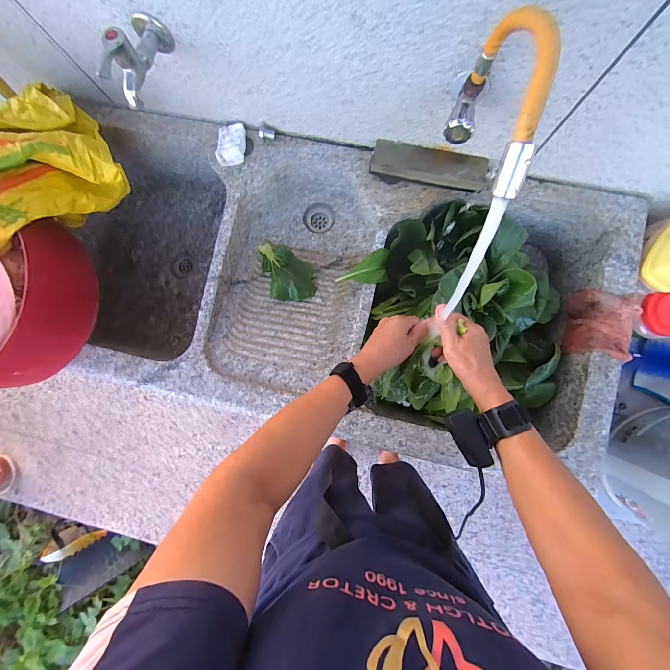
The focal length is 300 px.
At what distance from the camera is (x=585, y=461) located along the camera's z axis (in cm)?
50.8

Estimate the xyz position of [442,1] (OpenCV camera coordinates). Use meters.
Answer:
(0.116, -0.360, 0.327)

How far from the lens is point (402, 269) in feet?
2.139

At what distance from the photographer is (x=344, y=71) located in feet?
1.422

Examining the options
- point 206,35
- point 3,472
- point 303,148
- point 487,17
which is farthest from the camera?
point 3,472

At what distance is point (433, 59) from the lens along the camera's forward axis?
389mm

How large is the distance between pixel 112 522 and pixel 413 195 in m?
1.690

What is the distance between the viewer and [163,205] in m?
0.798

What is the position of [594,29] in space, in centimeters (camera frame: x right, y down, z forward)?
(27.4, -32.2, 31.9)

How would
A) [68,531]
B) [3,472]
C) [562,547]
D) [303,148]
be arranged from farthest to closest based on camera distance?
[68,531]
[3,472]
[303,148]
[562,547]

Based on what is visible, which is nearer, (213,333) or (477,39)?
(477,39)

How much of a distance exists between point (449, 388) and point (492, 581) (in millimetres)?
1250

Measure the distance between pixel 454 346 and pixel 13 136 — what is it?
71.4 centimetres

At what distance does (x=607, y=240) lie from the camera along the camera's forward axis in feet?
1.754

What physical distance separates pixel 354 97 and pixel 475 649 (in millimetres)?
646

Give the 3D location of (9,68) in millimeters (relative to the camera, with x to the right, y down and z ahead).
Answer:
(-633, -519, 592)

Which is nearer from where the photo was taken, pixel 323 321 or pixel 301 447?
pixel 301 447

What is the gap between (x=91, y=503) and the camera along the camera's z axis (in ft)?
4.262

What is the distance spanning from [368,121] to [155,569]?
636 mm

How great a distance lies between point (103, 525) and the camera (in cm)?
130.2

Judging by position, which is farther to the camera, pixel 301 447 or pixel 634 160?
pixel 634 160

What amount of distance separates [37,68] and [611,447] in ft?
4.400

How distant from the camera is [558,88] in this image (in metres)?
0.383
